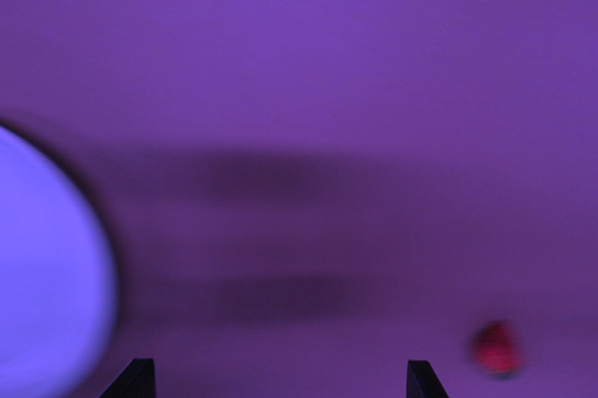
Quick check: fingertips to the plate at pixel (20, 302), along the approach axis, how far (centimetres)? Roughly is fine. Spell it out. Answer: ten centimetres
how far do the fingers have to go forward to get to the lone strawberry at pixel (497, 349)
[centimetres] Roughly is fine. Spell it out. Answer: thirteen centimetres
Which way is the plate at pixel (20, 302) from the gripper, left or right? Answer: left
